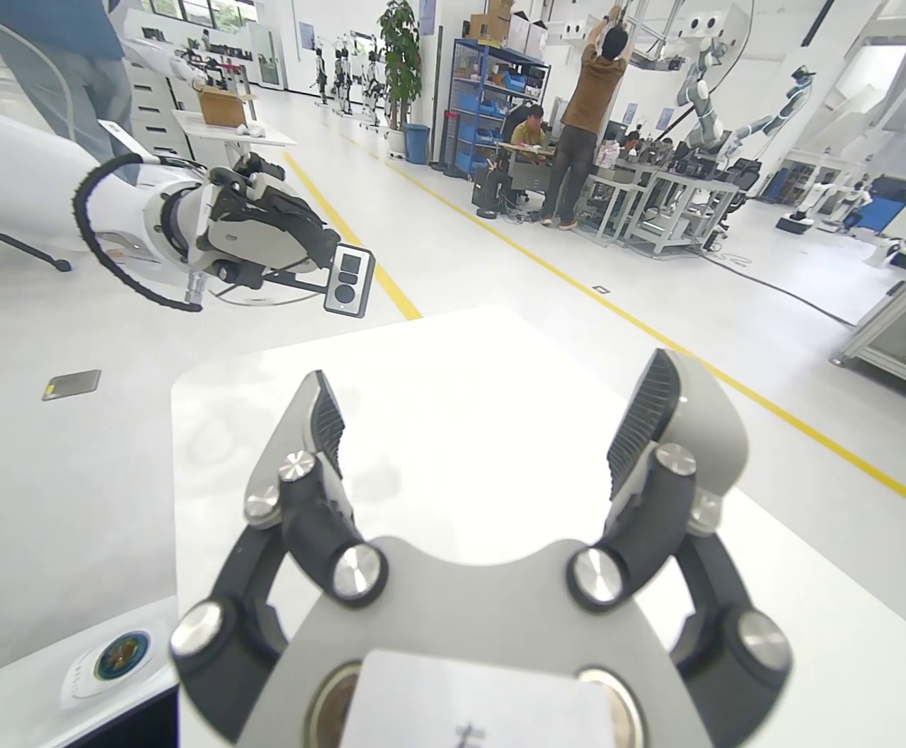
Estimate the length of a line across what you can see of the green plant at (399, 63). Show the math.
Real size: about 45.6 cm
Opposite edges: (386, 65), (420, 62)
Apparent size = sqrt((420 - 386)^2 + (65 - 62)^2) = 34 px
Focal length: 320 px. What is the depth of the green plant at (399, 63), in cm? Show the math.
Depth = focal length * real size / apparent size = 320 * 45.6 / 34 = 429.2 cm
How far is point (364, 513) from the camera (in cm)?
33.3
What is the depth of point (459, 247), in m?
2.760
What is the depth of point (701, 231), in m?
3.725
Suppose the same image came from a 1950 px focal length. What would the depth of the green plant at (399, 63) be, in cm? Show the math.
Depth = focal length * real size / apparent size = 1950 * 45.6 / 34 = 2615.3 cm
